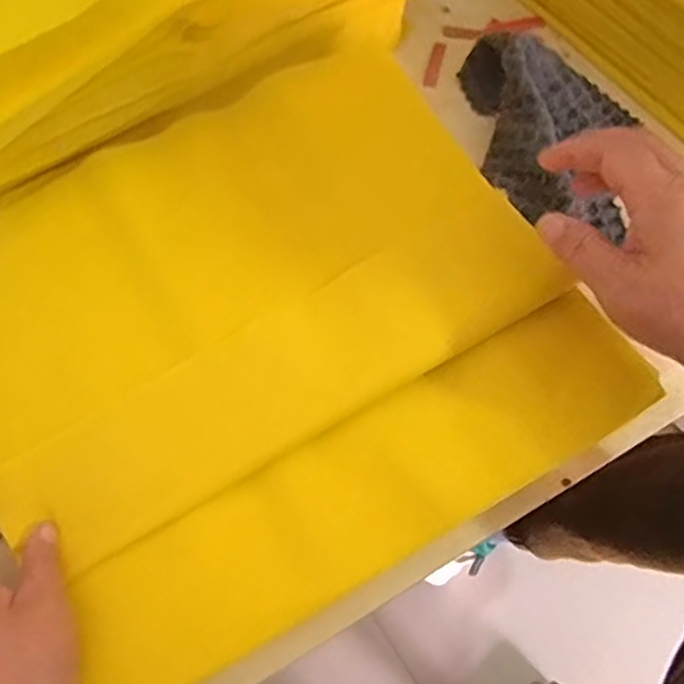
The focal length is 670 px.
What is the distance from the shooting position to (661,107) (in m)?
0.56

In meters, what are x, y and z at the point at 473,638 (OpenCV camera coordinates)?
(0.152, 0.348, 0.747)

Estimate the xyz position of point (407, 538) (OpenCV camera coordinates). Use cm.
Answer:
(3.5, 10.9, 35.6)

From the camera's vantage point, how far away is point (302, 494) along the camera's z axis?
355mm

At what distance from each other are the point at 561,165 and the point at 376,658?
0.58 metres

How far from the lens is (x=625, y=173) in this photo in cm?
35.5

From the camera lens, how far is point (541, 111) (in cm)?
50.0

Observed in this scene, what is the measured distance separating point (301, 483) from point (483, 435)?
0.10 m

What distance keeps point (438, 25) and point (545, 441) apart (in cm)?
38.2

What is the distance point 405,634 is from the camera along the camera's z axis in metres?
0.73

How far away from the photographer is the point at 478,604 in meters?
0.76

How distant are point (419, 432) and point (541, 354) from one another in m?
0.08

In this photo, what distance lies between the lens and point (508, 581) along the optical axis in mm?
772

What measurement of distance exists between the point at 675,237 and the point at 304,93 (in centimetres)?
25.4

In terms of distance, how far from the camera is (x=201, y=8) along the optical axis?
17.76 inches

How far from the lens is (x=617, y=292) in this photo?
347mm

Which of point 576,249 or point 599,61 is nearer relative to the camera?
point 576,249

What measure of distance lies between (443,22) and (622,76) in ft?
0.48

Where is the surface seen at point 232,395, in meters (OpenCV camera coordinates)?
(-0.063, 0.033, 0.377)
